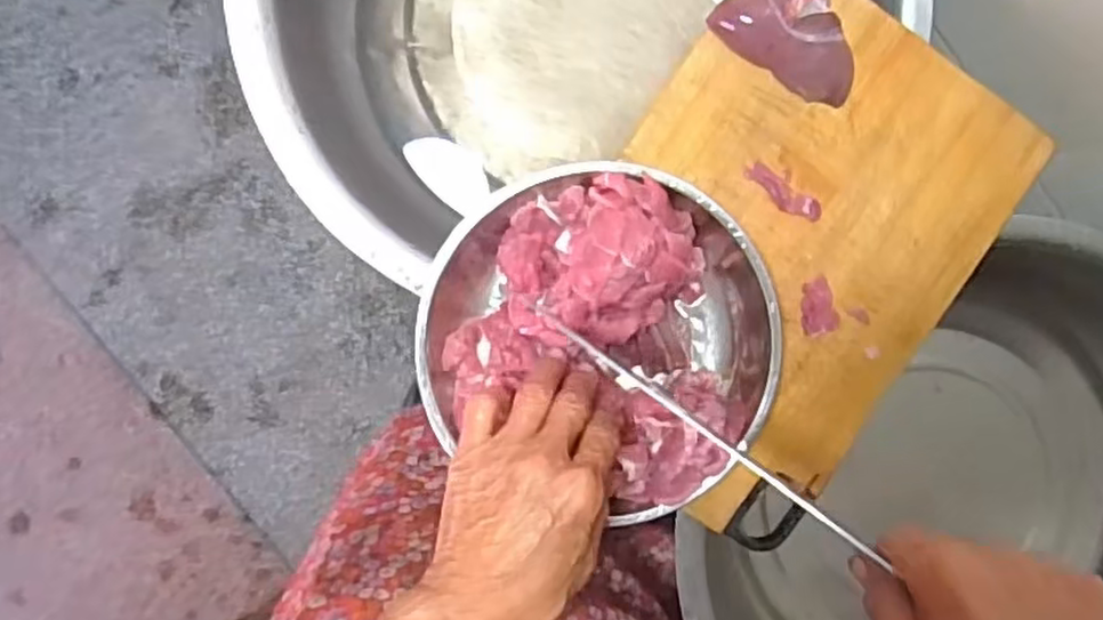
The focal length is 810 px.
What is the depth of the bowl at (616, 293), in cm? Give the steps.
Edge pixels: (414, 341), (780, 341)
Actual span ≈ 21.4 cm
Span in pixels = 780 - 414 = 366 px
Distance from the camera = focal length × actual span / span in pixels = 810 × 21.4 / 366 = 47.4 cm
